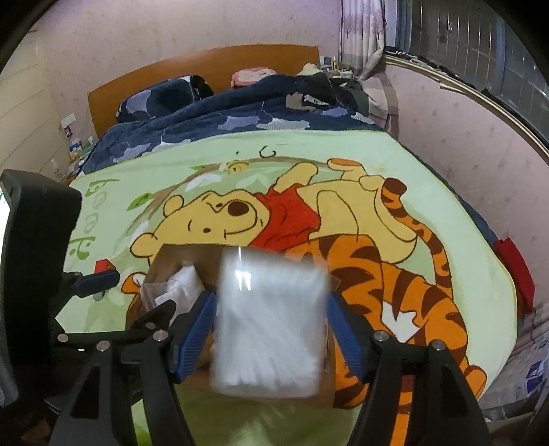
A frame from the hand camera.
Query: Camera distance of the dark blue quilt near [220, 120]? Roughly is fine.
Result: 94 cm
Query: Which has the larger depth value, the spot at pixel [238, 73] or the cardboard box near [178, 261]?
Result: the spot at pixel [238, 73]
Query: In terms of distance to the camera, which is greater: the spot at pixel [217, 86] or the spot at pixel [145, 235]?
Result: the spot at pixel [217, 86]
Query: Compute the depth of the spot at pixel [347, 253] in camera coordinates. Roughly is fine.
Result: 44 cm
